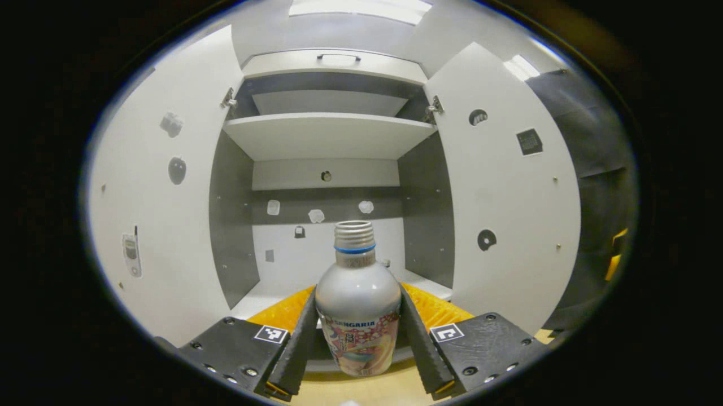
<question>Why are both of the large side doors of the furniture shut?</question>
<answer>They are not shut; both are open.</answer>
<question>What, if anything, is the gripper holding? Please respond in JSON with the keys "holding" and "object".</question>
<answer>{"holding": true, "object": "silver bottle with a colourful printed design"}</answer>
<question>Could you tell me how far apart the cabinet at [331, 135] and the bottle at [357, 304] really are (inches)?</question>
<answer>15.7</answer>
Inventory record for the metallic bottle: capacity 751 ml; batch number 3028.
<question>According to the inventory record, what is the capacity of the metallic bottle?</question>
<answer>The recorded capacity of the metallic bottle is 751 ml.</answer>
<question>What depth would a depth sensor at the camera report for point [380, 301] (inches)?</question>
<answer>3.8</answer>
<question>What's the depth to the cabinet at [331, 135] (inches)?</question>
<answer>15.4</answer>
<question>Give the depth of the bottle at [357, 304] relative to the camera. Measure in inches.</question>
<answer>3.6</answer>
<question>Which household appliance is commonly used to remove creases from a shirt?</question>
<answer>A clothes iron.</answer>
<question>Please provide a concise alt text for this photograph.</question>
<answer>A wide-angle view from a gripper shows an item held in front of an open white and grey cabinet.</answer>
